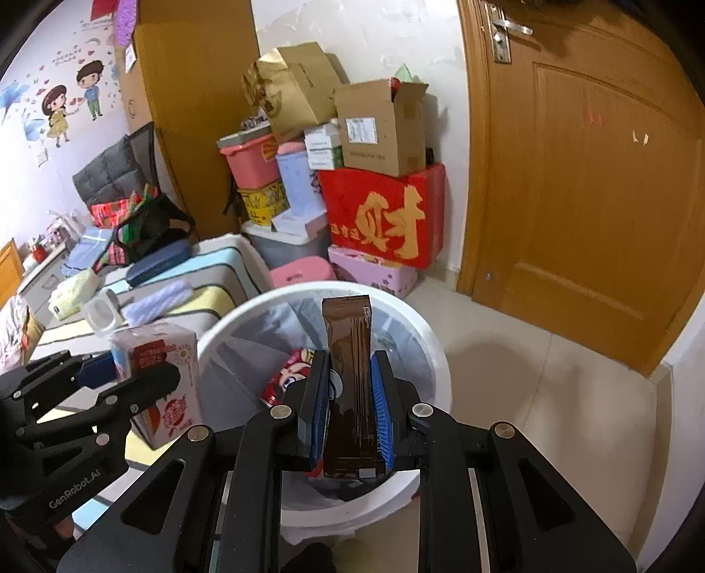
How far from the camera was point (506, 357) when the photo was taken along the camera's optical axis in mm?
720

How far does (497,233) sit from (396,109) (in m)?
0.454

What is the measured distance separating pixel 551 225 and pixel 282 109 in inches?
33.70

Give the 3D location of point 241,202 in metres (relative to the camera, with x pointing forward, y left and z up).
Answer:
(1.102, 0.465, 0.401)

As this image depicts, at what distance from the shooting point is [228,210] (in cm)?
109.6

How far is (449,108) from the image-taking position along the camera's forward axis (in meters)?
0.593

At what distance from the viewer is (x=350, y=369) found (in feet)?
0.375

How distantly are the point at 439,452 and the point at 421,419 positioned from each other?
0.015 meters

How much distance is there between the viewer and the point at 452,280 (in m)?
0.950

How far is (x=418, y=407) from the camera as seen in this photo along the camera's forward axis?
77 millimetres

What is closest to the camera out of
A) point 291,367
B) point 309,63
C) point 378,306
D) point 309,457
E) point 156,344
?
point 309,457

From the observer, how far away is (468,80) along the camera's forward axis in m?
0.495

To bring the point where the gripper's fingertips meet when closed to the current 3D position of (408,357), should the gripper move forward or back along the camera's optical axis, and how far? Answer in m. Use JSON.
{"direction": "forward", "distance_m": 0.119}

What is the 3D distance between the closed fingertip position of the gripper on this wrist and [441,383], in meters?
0.092

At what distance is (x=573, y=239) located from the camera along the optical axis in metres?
0.536

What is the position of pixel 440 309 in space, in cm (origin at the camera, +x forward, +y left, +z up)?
(91.7, -33.5, -6.0)

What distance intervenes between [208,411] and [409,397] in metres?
0.209

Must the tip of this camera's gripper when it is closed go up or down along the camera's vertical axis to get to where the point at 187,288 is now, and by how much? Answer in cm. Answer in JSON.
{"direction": "up", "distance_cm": 4.2}

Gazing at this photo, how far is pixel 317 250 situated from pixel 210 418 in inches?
33.41

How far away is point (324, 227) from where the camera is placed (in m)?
0.982

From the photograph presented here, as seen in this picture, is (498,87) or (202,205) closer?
(498,87)

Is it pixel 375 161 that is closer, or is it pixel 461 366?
pixel 375 161

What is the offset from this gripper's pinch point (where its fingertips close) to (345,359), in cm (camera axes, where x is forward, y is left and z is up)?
(-1.2, 0.1, 0.7)

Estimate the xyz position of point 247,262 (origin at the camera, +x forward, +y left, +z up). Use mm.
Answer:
(434, 165, 50)

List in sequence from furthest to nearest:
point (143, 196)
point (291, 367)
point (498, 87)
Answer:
1. point (143, 196)
2. point (498, 87)
3. point (291, 367)

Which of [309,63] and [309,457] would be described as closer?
[309,457]

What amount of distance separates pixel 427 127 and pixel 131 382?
861mm
